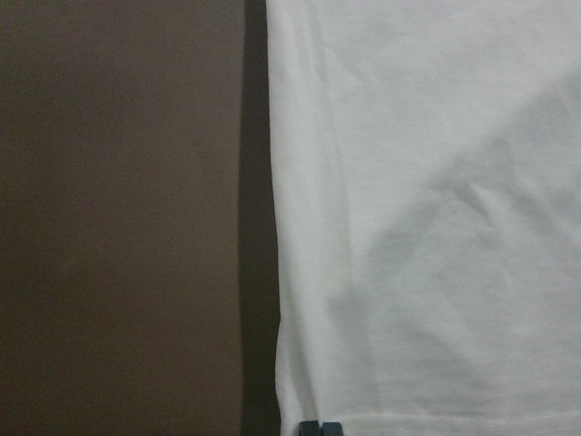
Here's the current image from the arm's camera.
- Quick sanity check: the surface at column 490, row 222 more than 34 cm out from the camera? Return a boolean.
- false
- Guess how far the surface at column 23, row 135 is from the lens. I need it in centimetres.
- 18.1 cm.
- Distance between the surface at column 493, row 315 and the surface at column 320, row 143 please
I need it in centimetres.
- Just about 11.0 cm.
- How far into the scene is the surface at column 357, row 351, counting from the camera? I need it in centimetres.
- Around 18.4 cm.
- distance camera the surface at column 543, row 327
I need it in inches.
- Estimated at 7.6 in.
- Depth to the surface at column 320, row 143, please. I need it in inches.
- About 7.4 in from the camera.
